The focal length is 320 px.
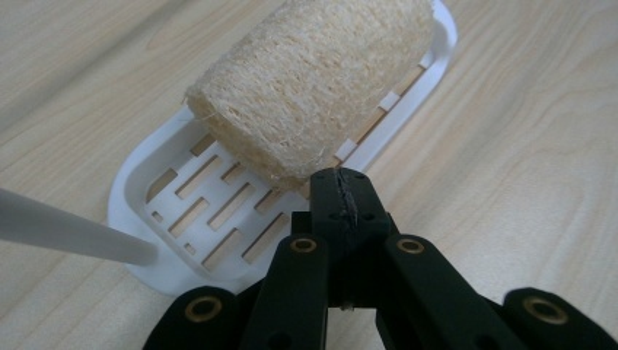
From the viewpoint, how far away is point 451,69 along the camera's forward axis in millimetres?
150

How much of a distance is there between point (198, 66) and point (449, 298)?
5.47 inches

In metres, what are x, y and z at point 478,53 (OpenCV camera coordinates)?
(0.083, -0.060, 0.154)

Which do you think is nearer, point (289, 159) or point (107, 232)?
point (107, 232)

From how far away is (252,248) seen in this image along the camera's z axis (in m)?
0.118

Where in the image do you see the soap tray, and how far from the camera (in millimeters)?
[149, 199], 123 millimeters

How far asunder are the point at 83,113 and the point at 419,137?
146 mm

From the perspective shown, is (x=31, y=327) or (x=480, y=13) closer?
(x=31, y=327)

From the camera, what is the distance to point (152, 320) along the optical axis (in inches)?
4.32

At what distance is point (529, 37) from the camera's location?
0.159m

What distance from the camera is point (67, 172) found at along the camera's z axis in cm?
12.7

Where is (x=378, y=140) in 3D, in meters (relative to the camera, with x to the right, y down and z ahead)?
(0.029, -0.014, 0.132)

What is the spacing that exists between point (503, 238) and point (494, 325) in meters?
0.088

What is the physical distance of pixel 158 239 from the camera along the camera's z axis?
11.1cm

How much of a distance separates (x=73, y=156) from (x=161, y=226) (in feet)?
0.164

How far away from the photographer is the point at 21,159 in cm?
12.8

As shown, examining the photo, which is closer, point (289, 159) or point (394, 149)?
point (289, 159)

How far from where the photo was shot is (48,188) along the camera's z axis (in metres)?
0.124
